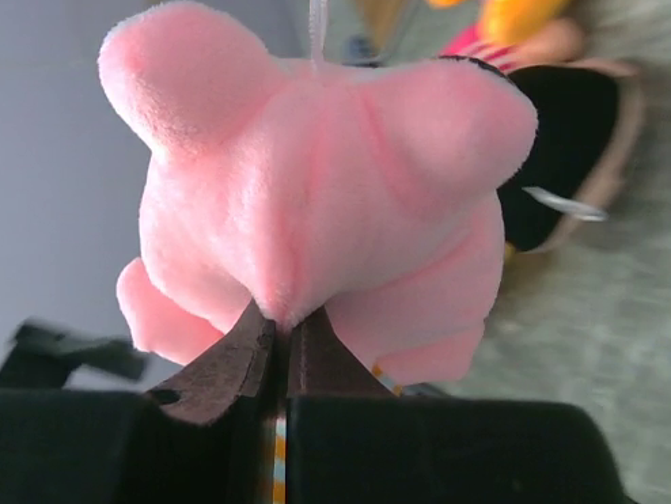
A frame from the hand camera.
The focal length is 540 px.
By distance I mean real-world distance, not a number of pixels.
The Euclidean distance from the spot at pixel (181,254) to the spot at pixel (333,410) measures 10.7 cm.
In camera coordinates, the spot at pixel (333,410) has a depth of 3.4 cm.
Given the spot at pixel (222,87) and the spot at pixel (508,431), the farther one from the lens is the spot at pixel (222,87).
